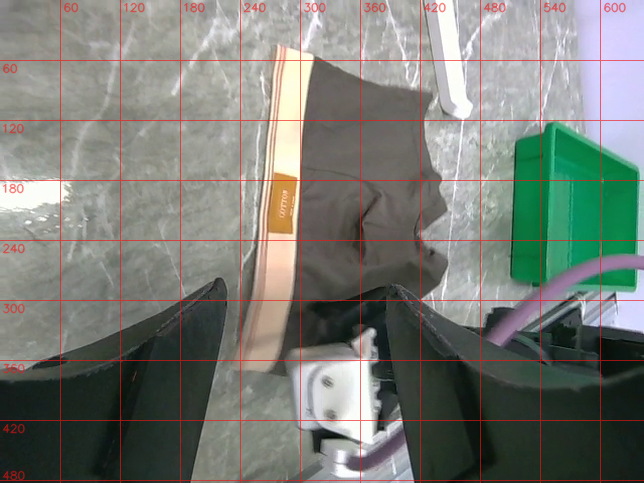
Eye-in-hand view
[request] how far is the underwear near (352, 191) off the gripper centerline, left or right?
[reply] Right 3.7 cm.
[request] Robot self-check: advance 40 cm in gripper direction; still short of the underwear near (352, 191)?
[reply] No.
